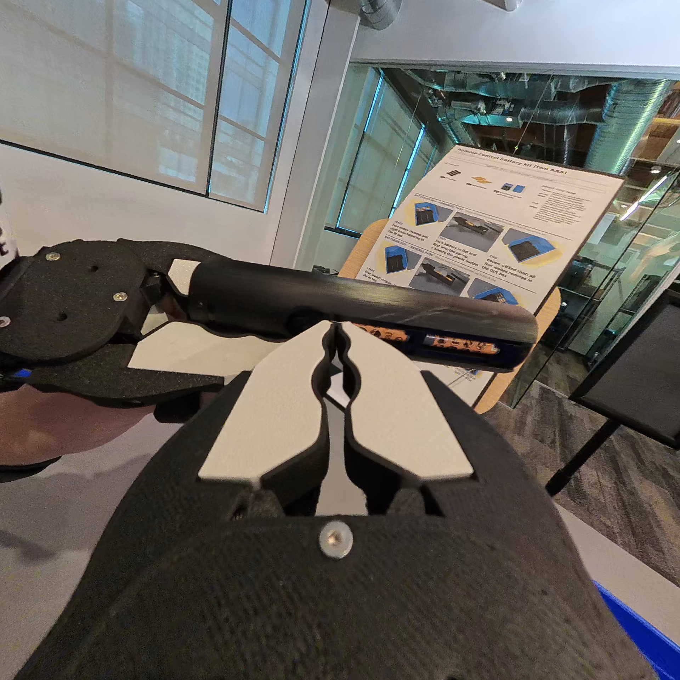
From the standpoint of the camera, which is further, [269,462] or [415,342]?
[415,342]

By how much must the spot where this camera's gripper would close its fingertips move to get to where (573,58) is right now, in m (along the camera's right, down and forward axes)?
(1.592, -1.905, 1.795)

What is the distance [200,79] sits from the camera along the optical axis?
2.380 metres

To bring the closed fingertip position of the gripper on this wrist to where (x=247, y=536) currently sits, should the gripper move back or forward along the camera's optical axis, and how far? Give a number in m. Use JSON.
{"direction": "back", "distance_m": 0.095}

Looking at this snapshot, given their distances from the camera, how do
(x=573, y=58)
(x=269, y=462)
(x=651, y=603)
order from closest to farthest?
(x=269, y=462) < (x=651, y=603) < (x=573, y=58)

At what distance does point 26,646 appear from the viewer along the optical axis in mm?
197

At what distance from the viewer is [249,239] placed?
11.052ft

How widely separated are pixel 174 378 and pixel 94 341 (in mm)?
37

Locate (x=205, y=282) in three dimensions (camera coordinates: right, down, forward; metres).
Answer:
(-0.063, -0.027, 0.135)

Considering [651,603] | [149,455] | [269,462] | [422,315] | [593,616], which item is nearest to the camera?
[593,616]

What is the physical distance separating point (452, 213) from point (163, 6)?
9.891 ft

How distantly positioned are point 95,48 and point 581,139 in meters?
5.262

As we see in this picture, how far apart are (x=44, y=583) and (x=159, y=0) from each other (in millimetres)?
3286

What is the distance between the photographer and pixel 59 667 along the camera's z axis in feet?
0.131

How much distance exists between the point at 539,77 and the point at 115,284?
13.217ft

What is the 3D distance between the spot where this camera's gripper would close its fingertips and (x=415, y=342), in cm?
4.1

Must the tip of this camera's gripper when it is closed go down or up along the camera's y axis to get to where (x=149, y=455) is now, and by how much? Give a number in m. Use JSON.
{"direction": "down", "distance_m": 0.146}

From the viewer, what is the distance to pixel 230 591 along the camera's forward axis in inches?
1.73

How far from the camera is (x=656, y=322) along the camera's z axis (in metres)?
0.629

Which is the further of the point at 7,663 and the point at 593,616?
the point at 7,663

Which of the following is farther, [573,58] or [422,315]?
[573,58]

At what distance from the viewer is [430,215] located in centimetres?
49.9

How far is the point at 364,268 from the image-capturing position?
0.532 meters

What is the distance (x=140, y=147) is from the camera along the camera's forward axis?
7.528 feet

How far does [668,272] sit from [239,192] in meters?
4.478

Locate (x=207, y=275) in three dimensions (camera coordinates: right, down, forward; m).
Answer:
(-0.063, -0.031, 0.135)

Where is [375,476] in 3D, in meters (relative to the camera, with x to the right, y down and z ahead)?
(0.009, 0.033, 0.069)
